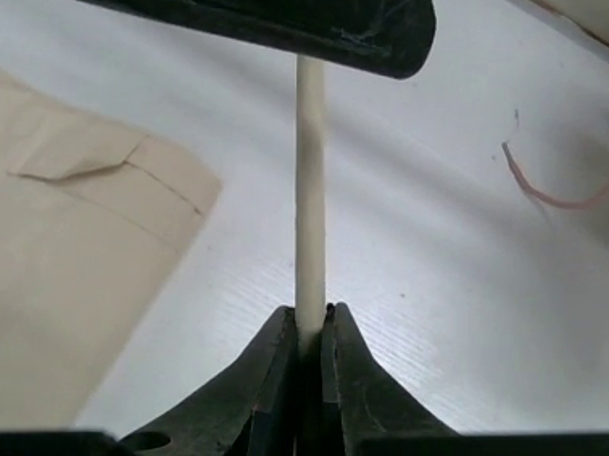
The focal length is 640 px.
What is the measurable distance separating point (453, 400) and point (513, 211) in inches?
6.64

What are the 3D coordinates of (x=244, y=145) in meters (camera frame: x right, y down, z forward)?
(-0.046, -0.063, 0.496)

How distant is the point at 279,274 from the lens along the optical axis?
0.47 metres

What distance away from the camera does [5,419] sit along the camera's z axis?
1.240 ft

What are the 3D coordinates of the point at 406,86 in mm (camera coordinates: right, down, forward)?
(89, -123, 549)

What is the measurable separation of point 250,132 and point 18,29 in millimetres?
191

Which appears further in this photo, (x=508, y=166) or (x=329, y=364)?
(x=508, y=166)

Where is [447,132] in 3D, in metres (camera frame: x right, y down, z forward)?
(0.122, -0.081, 0.540)

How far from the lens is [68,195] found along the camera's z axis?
0.41m

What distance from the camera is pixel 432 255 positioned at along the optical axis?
49.6cm

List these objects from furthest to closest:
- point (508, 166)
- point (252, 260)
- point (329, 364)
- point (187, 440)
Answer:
point (508, 166)
point (252, 260)
point (329, 364)
point (187, 440)

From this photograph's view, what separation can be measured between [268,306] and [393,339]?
95 millimetres

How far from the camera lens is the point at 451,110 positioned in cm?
55.0

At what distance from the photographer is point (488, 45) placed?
586 millimetres

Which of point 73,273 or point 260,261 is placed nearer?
point 73,273

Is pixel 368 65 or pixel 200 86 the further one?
pixel 200 86

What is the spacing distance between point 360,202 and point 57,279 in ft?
0.74

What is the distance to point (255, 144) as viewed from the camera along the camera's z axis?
1.636 feet

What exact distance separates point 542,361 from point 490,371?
45mm

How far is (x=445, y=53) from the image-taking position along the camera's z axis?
571 mm

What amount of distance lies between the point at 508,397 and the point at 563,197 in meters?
0.18

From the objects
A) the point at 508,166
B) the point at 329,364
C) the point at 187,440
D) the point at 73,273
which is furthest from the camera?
the point at 508,166

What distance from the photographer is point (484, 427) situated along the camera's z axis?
45.4cm
